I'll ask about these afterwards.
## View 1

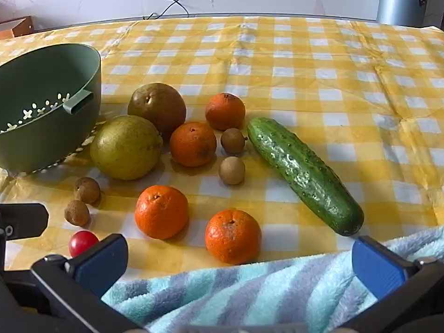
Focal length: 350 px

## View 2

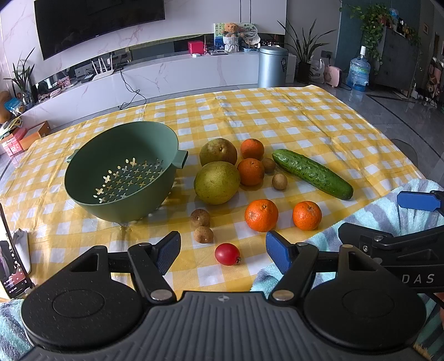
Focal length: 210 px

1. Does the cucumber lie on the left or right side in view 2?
right
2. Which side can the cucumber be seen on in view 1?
right
